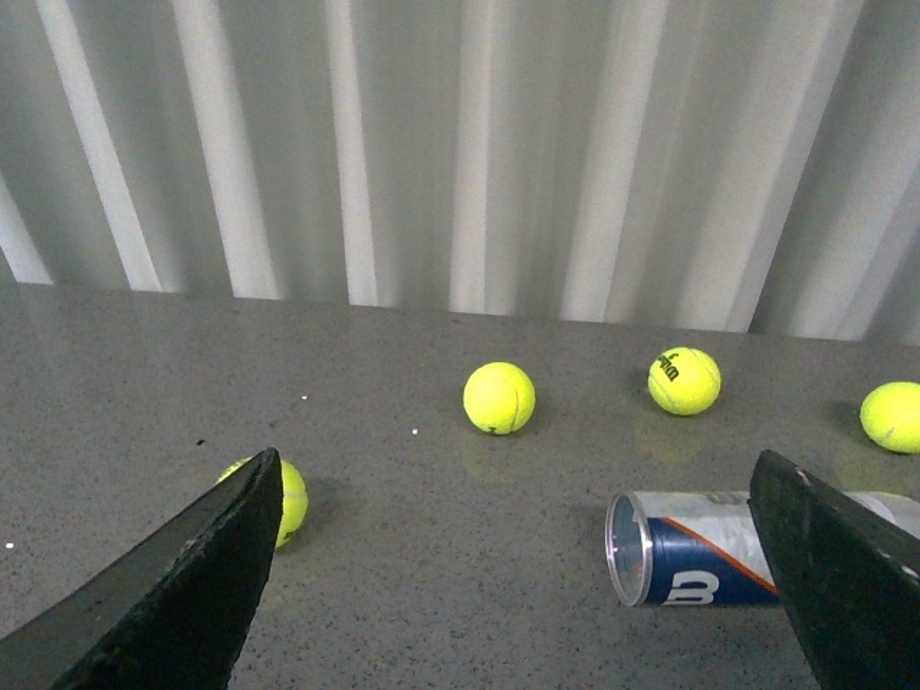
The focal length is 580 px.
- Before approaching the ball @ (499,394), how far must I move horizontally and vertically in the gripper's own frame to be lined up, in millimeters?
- 29 mm to the right, 226 mm down
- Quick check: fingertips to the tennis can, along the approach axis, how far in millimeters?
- 144 mm
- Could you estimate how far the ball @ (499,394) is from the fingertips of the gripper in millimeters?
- 426 mm
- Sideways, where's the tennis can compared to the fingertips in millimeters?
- 116 mm to the right
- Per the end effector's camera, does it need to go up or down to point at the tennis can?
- down
